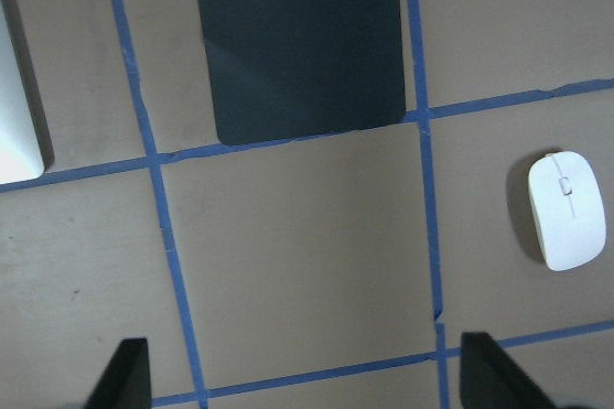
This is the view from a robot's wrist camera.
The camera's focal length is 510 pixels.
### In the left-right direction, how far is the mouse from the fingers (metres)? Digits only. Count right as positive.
+0.249

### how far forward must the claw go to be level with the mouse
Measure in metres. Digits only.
0.288

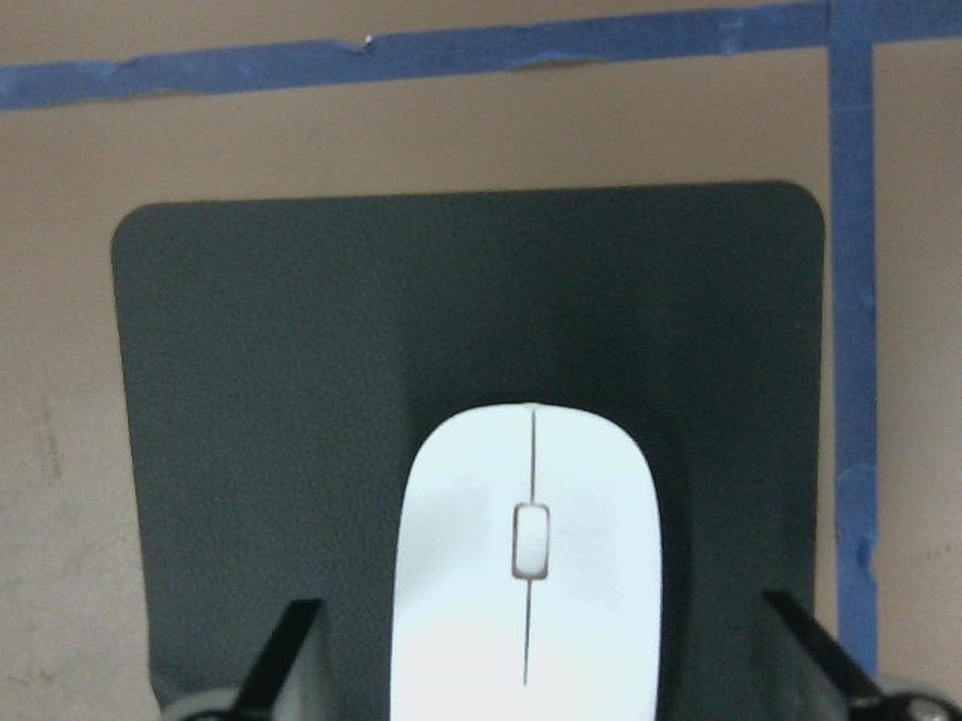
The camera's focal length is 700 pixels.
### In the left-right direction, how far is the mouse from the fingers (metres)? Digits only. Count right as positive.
-0.002

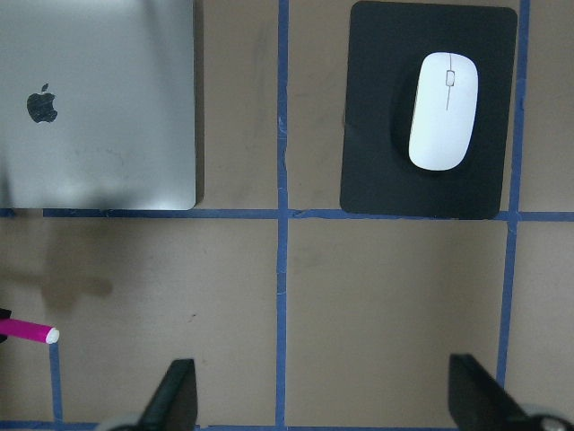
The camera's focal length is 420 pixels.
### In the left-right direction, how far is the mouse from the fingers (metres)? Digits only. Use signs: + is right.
+0.137

